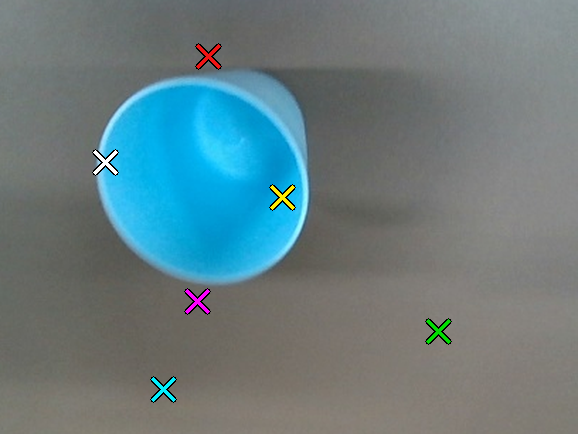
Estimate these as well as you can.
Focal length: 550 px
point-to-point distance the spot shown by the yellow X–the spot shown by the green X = 12.5 centimeters
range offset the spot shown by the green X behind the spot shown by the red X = 4.3 centimeters
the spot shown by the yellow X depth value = 26.3 centimeters
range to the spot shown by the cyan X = 35.3 centimeters
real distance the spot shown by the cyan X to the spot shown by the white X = 19.9 centimeters
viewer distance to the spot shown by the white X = 20.5 centimeters
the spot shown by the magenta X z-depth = 32.3 centimeters
